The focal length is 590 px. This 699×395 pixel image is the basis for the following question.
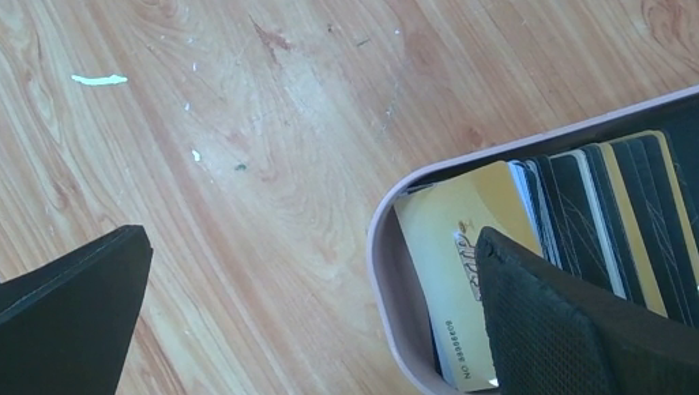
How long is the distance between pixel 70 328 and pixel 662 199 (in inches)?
8.81

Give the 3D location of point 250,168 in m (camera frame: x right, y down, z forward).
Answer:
(-0.051, -0.015, 0.297)

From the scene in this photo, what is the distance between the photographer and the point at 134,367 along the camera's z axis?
309 mm

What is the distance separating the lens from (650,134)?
24.1 cm

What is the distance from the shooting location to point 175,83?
0.304 m

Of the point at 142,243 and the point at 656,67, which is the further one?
the point at 656,67

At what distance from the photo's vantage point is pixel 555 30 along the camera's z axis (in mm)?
271

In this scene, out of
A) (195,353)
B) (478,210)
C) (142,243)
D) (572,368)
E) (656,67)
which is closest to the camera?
(572,368)

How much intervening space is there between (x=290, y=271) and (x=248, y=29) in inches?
4.95

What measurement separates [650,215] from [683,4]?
100 millimetres

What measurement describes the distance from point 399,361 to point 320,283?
2.57 inches

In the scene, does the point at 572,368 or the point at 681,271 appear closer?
the point at 572,368

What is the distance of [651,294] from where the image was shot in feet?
0.787

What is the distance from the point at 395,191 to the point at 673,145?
115mm

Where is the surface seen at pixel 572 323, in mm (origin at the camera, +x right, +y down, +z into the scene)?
(34, 19, 91)

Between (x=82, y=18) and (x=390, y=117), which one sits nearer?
(x=390, y=117)

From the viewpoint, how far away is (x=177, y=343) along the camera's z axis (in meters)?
0.305

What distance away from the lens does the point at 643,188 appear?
9.47 inches

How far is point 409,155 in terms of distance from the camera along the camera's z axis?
0.284 meters

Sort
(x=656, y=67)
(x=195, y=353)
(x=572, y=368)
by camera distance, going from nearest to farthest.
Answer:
(x=572, y=368), (x=656, y=67), (x=195, y=353)

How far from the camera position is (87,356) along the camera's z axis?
0.114 meters

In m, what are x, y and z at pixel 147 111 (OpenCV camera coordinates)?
(-0.108, -0.046, 0.307)

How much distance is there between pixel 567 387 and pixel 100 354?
89mm
